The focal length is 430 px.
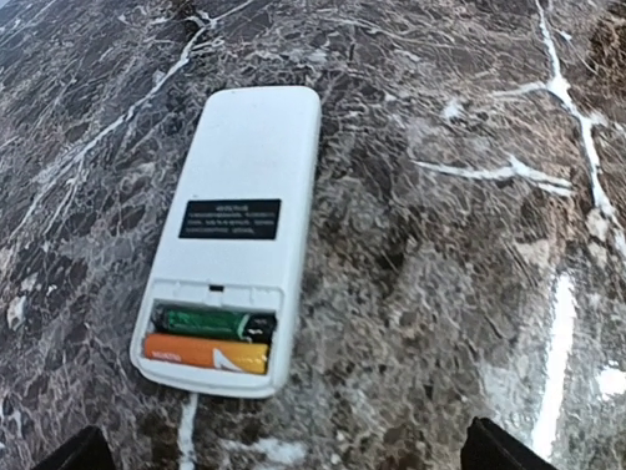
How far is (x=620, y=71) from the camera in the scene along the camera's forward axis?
19.5 centimetres

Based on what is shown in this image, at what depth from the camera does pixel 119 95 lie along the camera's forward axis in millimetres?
230

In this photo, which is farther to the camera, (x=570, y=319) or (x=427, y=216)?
(x=427, y=216)

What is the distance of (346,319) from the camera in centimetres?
14.6

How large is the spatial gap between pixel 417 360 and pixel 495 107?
0.127 metres

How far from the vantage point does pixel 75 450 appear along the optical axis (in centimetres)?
7.4

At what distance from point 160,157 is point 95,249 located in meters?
0.055

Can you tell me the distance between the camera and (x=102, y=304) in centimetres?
15.9

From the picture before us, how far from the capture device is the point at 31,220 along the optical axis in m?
0.188

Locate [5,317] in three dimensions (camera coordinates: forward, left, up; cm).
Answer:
(16.1, 14.2, -3.9)

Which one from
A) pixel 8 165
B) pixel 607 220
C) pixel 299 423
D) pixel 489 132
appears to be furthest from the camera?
pixel 8 165

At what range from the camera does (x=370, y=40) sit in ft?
0.739

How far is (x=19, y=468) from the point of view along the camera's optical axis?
0.125 meters

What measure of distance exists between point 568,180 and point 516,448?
0.130 m

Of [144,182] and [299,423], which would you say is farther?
[144,182]

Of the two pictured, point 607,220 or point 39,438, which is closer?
point 39,438

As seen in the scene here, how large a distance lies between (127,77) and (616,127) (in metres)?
0.281

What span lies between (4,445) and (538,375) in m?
0.207

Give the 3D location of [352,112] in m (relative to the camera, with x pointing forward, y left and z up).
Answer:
(0.196, -0.019, 0.057)

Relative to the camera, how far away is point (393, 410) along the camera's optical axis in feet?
0.422

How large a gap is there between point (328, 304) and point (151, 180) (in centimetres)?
10.4

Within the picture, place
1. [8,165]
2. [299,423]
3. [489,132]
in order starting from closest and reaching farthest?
[299,423] → [489,132] → [8,165]

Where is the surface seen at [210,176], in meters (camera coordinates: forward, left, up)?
(0.163, 0.040, 0.023)
